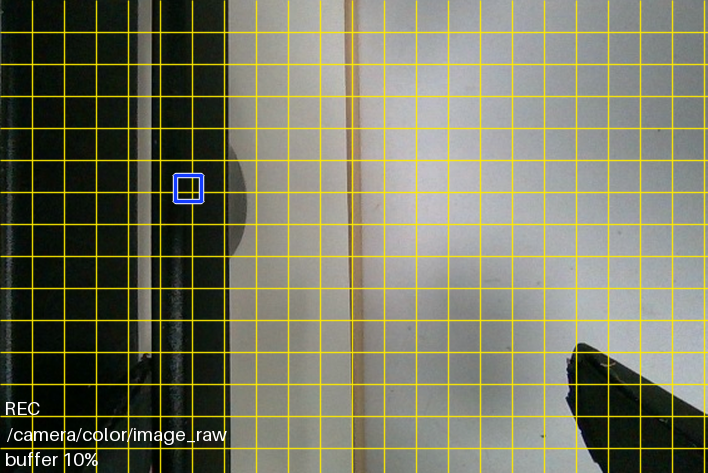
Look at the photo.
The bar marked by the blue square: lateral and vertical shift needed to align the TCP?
1.2 inches to the left and 1.4 inches up, then it's aligned.
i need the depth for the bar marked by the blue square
3.4 inches, roughly.
